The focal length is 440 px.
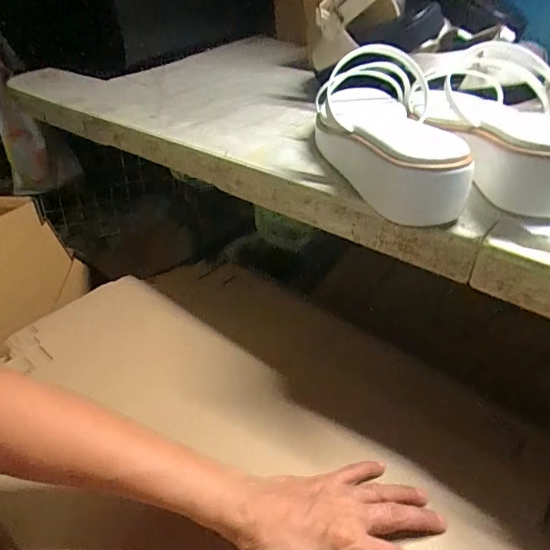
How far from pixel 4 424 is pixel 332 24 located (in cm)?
61.1

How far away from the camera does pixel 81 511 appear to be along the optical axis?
1.290 ft

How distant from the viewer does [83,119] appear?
652 millimetres

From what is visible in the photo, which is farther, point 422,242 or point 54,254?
point 54,254

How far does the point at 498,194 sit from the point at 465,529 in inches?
10.71

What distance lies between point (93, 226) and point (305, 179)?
3.854 ft

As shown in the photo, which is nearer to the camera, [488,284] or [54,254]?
[488,284]

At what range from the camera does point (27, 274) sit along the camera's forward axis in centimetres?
61.2

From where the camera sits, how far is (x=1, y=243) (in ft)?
1.953

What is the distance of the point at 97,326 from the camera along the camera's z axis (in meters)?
0.554

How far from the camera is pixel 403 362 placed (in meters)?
0.755

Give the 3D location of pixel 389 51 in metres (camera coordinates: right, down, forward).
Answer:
(0.112, -0.220, 0.436)

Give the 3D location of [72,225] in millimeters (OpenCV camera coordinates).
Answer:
(-648, -159, 1401)

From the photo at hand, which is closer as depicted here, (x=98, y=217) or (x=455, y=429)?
(x=455, y=429)

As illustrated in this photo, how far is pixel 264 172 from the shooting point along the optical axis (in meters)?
0.462

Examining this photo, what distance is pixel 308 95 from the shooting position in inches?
26.81

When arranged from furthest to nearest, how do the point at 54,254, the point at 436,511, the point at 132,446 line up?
the point at 54,254, the point at 436,511, the point at 132,446

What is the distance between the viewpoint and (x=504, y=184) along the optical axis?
342 mm

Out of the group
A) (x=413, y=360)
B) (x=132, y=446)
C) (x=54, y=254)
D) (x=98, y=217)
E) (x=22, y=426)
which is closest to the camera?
(x=22, y=426)

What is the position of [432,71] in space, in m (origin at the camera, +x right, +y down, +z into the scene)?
(0.176, -0.227, 0.496)

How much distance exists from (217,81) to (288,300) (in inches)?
16.06

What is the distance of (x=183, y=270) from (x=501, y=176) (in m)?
0.475

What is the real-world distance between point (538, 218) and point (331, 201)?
0.560 feet
